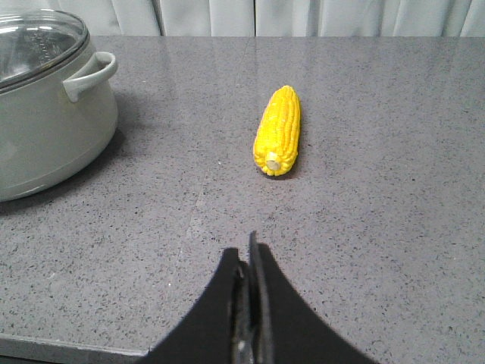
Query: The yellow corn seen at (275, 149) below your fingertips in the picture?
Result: no
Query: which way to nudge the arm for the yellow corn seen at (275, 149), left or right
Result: right
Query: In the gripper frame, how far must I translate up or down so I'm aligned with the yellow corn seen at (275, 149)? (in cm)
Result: down by 4.8
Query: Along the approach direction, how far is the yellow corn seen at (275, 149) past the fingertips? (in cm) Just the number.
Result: 29.3
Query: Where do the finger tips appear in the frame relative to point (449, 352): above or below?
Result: above
